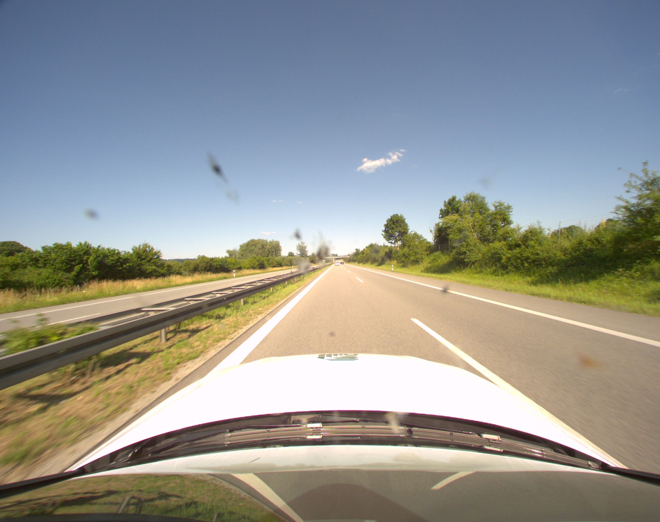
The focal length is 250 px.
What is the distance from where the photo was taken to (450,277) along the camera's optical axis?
20550mm

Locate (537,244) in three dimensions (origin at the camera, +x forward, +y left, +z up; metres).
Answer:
(15.79, -12.96, 0.97)

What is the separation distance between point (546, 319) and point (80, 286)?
3519cm

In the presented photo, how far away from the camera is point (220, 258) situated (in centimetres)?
5058

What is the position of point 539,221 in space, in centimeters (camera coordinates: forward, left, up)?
(2007, -1669, 303)

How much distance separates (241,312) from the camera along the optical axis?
7317 millimetres

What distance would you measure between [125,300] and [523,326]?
672 inches

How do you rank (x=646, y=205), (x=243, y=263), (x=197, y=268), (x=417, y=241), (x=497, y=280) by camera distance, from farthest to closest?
(x=243, y=263), (x=197, y=268), (x=417, y=241), (x=497, y=280), (x=646, y=205)

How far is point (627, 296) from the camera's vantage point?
9350 mm

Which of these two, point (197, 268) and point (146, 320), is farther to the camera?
point (197, 268)

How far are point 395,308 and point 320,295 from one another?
436cm

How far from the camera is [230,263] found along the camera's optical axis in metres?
53.8

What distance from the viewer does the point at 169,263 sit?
38.3 m

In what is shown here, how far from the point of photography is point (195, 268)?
4303cm

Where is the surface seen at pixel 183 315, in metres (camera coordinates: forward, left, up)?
(4.89, 2.99, -1.09)

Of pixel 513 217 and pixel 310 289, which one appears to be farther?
pixel 513 217

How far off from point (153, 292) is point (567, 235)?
2722 centimetres

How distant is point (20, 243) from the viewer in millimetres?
77487

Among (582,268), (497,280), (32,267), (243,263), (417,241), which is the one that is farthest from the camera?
(243,263)

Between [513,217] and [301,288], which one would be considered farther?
[513,217]

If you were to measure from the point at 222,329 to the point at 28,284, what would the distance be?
2642 centimetres

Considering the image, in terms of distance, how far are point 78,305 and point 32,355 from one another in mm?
14007

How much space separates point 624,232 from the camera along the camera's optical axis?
10.1 meters
